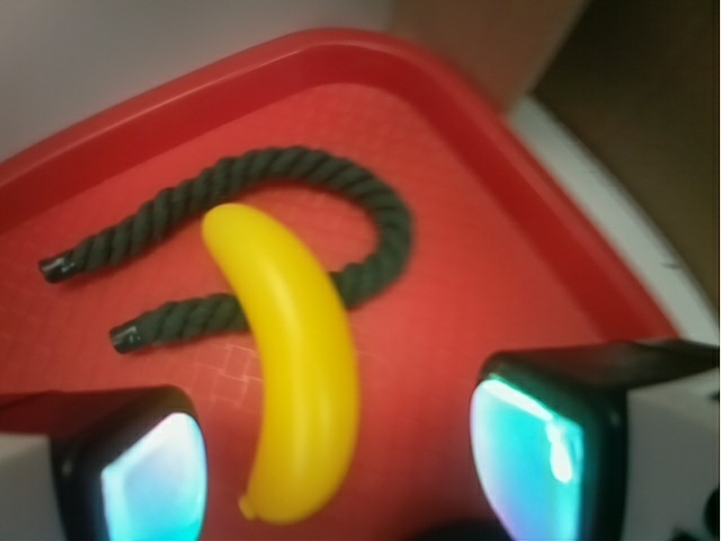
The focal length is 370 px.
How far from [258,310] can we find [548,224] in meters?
0.111

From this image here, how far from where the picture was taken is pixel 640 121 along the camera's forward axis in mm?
142

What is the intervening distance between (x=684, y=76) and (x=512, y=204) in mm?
79

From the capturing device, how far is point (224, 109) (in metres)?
0.150

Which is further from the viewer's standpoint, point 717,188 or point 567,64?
point 567,64

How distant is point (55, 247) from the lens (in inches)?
5.16

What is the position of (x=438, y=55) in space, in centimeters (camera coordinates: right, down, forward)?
(4.2, -9.6, 15.7)

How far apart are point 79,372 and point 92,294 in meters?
0.027

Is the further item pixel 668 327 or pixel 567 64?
pixel 567 64

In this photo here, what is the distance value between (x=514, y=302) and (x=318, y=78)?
0.124m

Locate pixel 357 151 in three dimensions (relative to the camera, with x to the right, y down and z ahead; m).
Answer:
(0.006, -0.051, 0.152)

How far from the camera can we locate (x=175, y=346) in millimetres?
122

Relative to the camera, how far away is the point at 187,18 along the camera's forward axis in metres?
0.129

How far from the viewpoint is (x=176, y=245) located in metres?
0.133

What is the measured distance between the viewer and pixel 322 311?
96mm

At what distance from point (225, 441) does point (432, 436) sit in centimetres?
6.5

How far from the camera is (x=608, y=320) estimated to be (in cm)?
13.1

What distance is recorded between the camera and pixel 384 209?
0.442ft

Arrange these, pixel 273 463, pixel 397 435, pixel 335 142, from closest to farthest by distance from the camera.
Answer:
pixel 273 463 < pixel 397 435 < pixel 335 142

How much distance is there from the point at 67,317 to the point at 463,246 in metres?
0.145

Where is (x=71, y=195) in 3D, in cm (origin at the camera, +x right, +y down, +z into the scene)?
(-10.6, -3.1, 13.8)

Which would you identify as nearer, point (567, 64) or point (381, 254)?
point (381, 254)

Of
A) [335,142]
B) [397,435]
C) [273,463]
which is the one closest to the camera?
[273,463]
